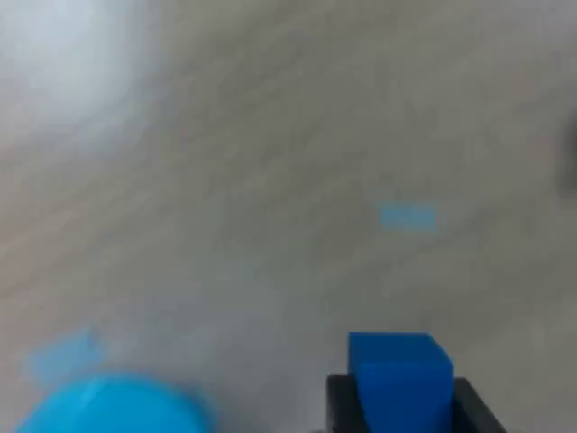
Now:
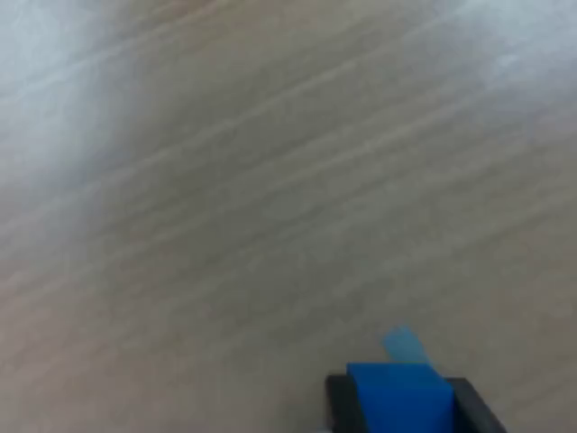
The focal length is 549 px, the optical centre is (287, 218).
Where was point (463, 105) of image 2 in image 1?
out of view
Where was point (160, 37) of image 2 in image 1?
out of view
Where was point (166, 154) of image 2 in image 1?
out of view
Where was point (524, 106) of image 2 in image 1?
out of view
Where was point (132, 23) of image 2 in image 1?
out of view
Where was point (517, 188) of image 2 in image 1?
out of view
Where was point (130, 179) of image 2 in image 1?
out of view
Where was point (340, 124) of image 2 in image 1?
out of view
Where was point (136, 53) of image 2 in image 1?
out of view
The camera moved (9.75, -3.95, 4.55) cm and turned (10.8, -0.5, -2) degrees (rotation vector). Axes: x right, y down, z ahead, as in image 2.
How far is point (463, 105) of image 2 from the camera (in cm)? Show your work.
In image 1: out of view, so can't triangulate
Depth by eye ~ 18.0 cm
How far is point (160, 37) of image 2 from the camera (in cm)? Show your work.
In image 1: out of view, so can't triangulate
Depth by eye ~ 17.9 cm
